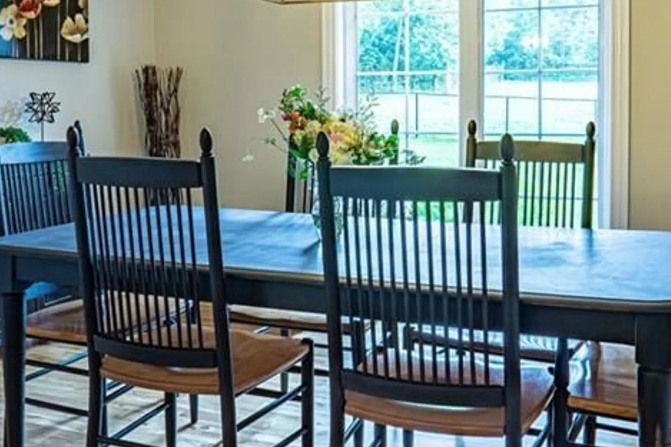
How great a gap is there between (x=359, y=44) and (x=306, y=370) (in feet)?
8.56

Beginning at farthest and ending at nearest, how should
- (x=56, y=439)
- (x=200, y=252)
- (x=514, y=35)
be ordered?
(x=514, y=35)
(x=56, y=439)
(x=200, y=252)

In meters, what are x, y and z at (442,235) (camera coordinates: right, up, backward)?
(0.25, -0.03, -1.89)

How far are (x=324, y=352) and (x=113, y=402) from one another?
103cm

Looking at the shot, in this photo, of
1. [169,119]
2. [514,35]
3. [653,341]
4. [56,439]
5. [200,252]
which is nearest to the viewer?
[653,341]

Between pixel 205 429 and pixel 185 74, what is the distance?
2662 millimetres

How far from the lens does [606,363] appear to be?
7.85ft

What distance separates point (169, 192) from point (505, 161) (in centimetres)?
88

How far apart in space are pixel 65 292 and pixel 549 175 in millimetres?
2376

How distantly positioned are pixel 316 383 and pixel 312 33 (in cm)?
211

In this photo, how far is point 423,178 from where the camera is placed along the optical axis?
73.1 inches

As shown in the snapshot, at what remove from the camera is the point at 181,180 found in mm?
2125

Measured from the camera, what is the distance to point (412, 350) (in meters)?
2.24

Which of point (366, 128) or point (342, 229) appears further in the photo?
point (366, 128)

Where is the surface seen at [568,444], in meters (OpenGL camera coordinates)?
(0.62, -0.58, -2.21)

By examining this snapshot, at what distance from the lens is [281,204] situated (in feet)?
16.4

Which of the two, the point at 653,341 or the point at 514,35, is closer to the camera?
the point at 653,341

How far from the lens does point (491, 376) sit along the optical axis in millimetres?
2041

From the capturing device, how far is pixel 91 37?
184 inches

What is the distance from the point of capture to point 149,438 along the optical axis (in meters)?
3.14

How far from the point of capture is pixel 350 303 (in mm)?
2098

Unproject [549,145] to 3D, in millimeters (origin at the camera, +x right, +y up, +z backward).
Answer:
(839, 308, -3138)
